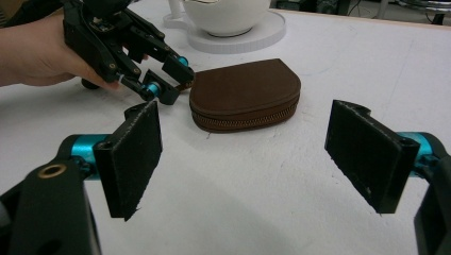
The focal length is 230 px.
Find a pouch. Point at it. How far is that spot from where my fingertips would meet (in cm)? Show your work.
Where the fingertips would meet: pixel (243, 140), depth ≈ 11.2 cm
Pouch: pixel (243, 95), depth ≈ 21.1 cm
Forward = object depth - fingertip depth = 21.1 - 11.2 = 9.9 cm
Right of the fingertips ≈ 0.7 cm
Down from the fingertips ≈ -3.6 cm
Straight-line distance = √(forward² + right² + down²) = √(9.9² + 0.7² + (-3.6)²) = 10.6 cm
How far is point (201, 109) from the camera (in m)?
0.206
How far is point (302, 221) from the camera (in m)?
0.146
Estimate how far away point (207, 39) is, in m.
0.355
